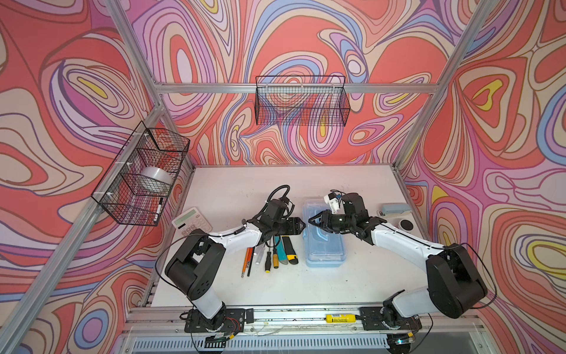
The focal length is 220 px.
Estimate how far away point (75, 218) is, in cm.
57.9
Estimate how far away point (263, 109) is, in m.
1.036
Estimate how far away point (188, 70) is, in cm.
88.0
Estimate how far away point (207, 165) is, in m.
1.274
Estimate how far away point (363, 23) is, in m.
0.781
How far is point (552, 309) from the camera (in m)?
0.539
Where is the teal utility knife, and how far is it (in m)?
(282, 256), 0.898 m
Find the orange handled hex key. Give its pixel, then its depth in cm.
(246, 257), 89.0 cm
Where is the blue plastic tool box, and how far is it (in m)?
(323, 248), 0.833 m
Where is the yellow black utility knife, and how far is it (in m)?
(292, 257), 0.878 m
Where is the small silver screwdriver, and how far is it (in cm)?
(258, 250), 91.2 cm
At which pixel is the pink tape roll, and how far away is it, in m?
(406, 226), 0.932 m
